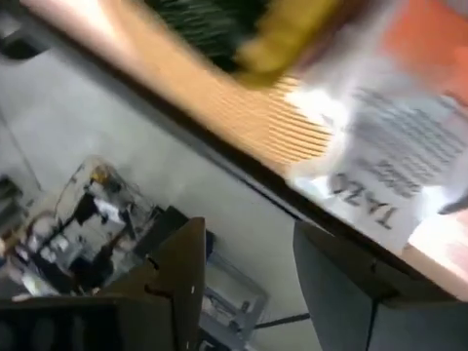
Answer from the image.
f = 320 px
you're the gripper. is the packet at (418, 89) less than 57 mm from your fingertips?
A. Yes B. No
B
